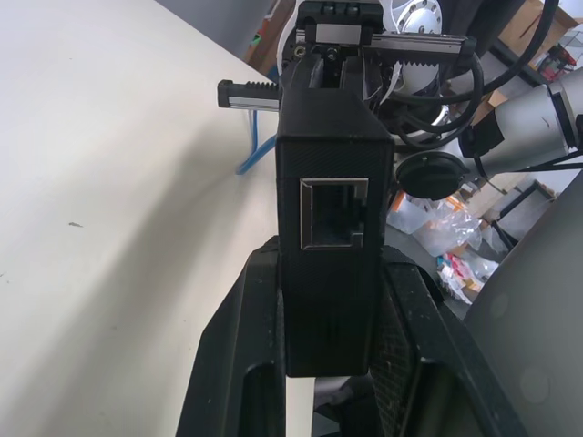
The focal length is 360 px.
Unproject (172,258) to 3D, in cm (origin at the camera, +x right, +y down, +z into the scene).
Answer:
(-7.4, 2.4, 22.3)

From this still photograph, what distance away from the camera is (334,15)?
15.4cm

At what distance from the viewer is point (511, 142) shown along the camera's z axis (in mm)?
317

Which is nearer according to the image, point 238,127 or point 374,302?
point 374,302

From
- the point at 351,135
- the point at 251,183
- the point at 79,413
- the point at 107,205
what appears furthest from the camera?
the point at 251,183

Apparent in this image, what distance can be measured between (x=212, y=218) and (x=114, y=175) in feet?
0.241

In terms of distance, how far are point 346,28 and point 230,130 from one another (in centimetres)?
25.4

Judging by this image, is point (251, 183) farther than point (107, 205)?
Yes

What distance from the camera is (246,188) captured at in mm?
330

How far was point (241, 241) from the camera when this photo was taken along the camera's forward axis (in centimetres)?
27.5

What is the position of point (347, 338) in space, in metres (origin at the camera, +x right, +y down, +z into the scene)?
(0.012, 0.026, 0.080)

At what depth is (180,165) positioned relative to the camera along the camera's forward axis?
29.4 cm

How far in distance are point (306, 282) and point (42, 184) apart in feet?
0.636

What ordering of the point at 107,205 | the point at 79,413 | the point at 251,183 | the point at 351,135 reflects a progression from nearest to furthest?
1. the point at 351,135
2. the point at 79,413
3. the point at 107,205
4. the point at 251,183

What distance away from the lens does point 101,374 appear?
0.154 m

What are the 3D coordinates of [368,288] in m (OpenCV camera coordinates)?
(0.016, 0.014, 0.075)

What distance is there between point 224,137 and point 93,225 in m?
0.197

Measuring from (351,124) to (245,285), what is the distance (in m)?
0.040

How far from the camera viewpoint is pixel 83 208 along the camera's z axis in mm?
207

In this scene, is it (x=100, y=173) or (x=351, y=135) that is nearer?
(x=351, y=135)

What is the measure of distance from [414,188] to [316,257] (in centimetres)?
31.4

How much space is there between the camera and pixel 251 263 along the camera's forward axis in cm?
8.4

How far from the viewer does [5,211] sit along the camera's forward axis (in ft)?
0.582
